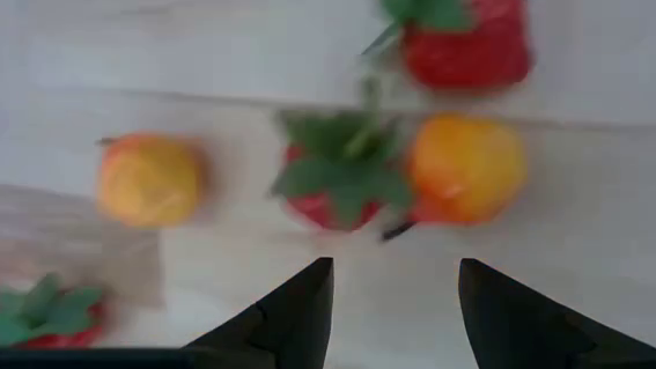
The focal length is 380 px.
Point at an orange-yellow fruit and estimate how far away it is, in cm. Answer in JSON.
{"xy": [150, 174], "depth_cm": 11.5}
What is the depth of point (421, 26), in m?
0.08
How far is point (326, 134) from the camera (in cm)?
9.6
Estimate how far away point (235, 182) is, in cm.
13.4
